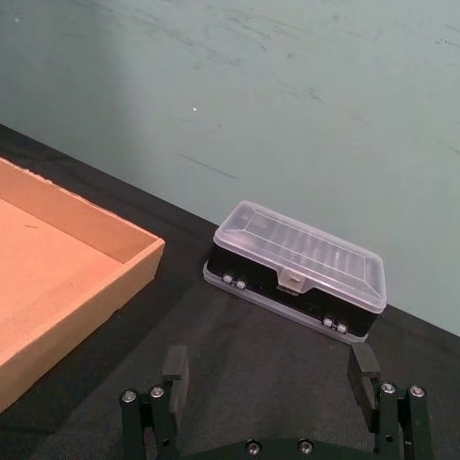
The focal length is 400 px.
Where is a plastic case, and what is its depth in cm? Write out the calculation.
Pixel: (301, 271)
Edge pixels: (213, 237), (384, 308)
Apparent size = √((384 - 213)² + (308 - 237)²) = 185 px
Physical size ≈ 15.0 cm
Distance from the camera = focal length × physical size / apparent size = 400 × 15.0 / 185 = 32.4 cm
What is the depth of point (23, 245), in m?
0.325
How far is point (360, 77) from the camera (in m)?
0.588
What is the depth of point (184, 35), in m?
0.657
